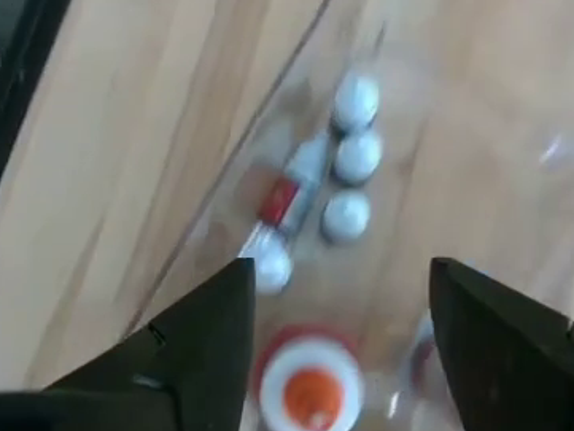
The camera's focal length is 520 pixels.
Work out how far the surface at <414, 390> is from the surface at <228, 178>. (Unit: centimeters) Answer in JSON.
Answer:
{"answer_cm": 12.9}
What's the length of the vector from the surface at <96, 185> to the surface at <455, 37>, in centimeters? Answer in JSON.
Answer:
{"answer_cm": 19.2}
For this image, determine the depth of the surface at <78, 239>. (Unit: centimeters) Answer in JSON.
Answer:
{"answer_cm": 24.2}
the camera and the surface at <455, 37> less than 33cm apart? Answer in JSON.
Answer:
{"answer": true}
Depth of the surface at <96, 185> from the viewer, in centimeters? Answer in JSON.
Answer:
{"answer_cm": 24.6}
